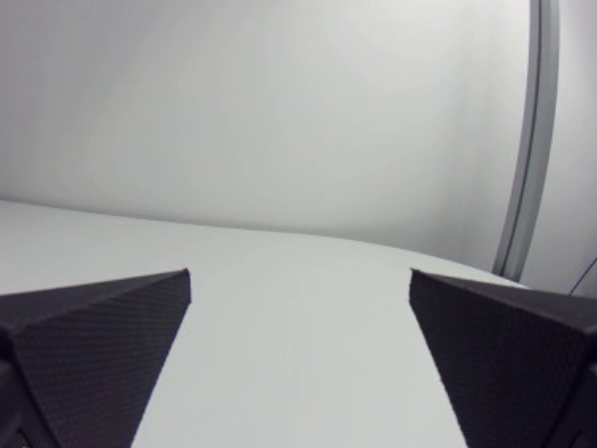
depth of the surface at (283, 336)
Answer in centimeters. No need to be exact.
42
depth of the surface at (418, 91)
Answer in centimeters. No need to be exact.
76
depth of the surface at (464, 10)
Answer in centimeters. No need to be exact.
70
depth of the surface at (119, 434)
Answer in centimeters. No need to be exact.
7
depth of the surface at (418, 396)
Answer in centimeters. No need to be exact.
32
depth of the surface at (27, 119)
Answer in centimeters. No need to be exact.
66
